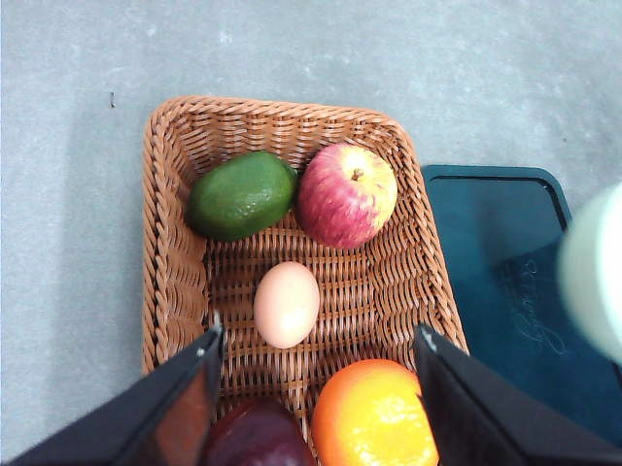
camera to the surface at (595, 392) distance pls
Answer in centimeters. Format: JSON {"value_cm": 37.2}
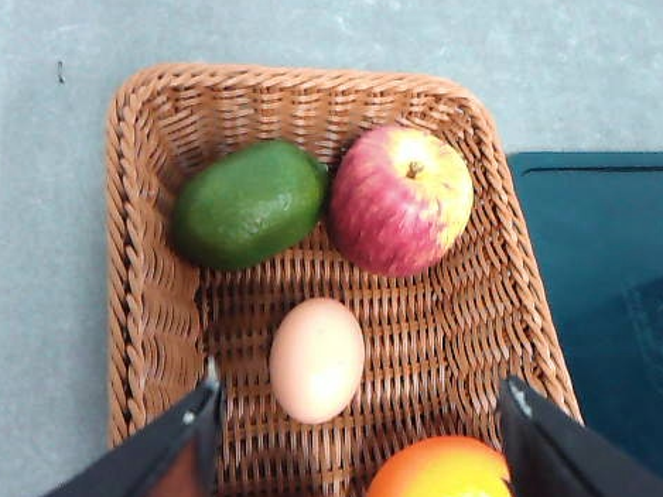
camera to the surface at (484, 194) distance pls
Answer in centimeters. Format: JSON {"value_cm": 33.7}
